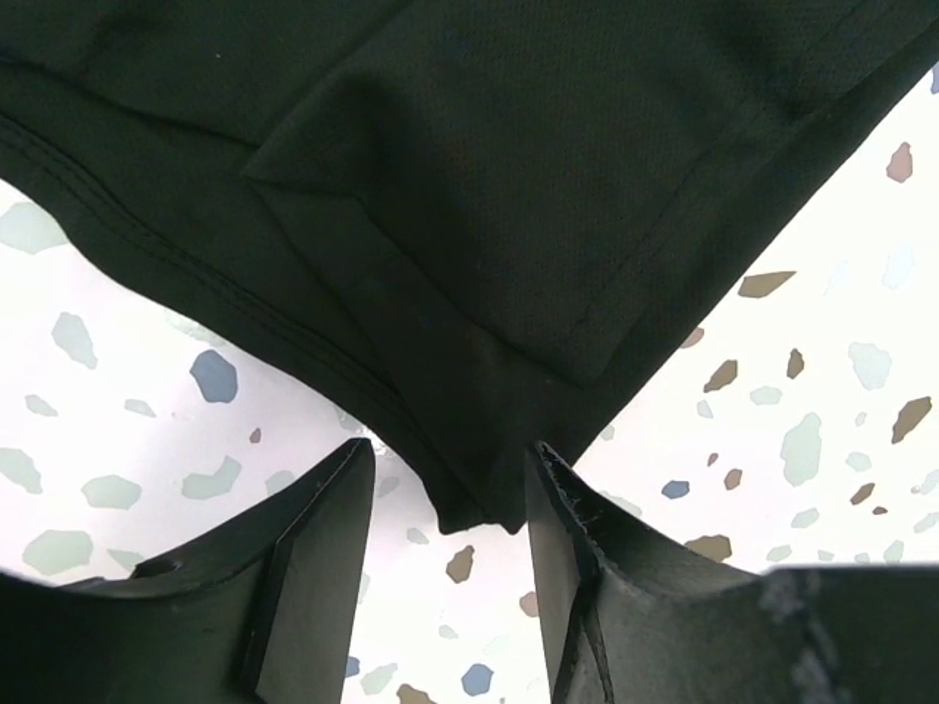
Question: Tell me the distance from the camera to the black cloth at (x=464, y=213). (Unit: meters)
Answer: It's 0.142 m away.

Question: Relative to my fingertips, how far to the side is the black cloth at (x=464, y=213)? (Unit: meters)
Answer: Around 0.005 m to the right.

